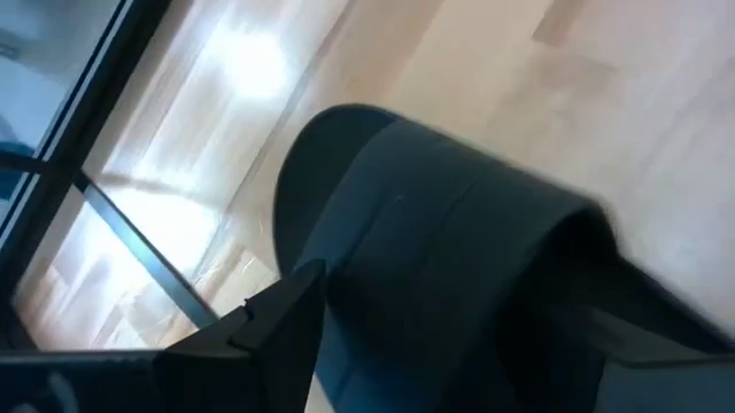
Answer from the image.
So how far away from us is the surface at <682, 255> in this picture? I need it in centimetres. about 12.9 centimetres
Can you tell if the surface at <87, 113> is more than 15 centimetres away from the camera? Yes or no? yes
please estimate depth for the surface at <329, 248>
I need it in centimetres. about 11.2 centimetres
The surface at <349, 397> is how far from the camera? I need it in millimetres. about 98 millimetres
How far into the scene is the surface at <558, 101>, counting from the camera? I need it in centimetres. about 15.4 centimetres
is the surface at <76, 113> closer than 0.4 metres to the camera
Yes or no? yes
